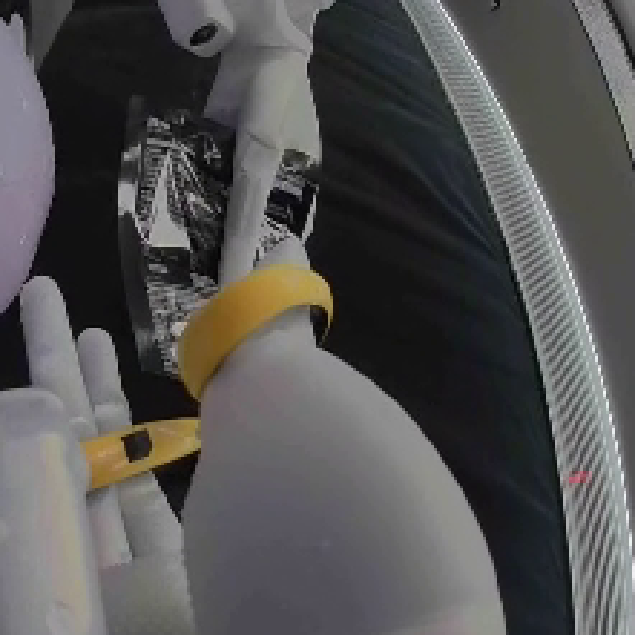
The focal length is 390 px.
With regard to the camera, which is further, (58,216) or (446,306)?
(446,306)

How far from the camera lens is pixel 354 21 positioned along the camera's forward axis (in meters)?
1.907

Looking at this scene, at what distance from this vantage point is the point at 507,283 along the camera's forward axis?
5.002ft

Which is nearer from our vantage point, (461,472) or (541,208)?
(461,472)

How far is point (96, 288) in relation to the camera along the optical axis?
0.712 m

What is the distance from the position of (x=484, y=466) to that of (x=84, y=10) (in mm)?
1788

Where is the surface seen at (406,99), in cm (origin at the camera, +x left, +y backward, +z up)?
(-44.4, -174.2, 81.3)

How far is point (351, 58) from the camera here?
1666 mm

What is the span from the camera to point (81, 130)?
0.849 meters

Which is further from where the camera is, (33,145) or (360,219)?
(360,219)

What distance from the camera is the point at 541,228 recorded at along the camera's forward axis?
58.60 inches

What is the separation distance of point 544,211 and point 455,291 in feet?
1.864

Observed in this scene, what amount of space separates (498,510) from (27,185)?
1.251 m

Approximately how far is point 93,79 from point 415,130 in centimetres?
127.7

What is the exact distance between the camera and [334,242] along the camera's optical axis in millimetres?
1115

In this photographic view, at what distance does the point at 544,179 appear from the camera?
1.492 m

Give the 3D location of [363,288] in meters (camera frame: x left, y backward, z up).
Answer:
(-0.130, -1.103, 0.065)
